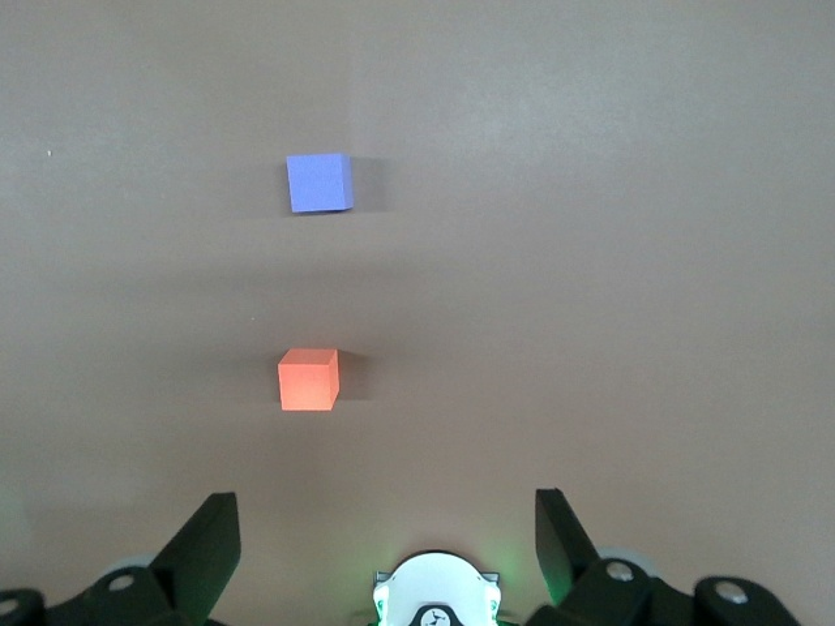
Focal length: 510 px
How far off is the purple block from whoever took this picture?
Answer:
About 21.6 in
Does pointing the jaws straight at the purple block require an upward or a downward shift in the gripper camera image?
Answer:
Up
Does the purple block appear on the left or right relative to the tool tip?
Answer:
Left
